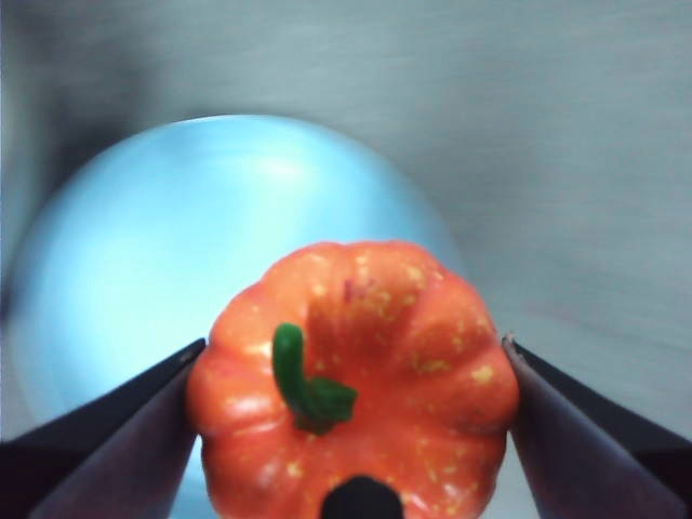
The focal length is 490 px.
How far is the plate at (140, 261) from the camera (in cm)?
25.4
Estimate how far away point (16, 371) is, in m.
0.242
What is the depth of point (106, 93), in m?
0.267
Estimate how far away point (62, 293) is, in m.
0.237
